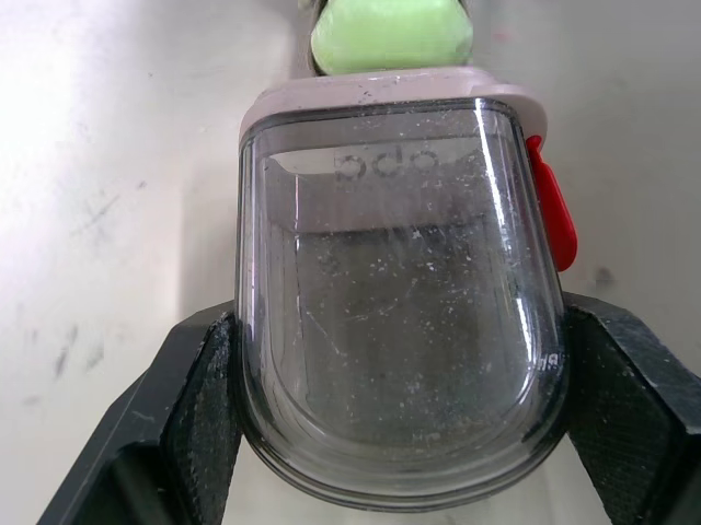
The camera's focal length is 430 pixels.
* **distance from camera to the point at [576, 335]:** 8.3 cm
* **depth at the point at [588, 394]:** 7.8 cm
* **the point at [300, 232] depth (from camera):** 8.6 cm
* **the point at [309, 177] camera range:** 8.9 cm
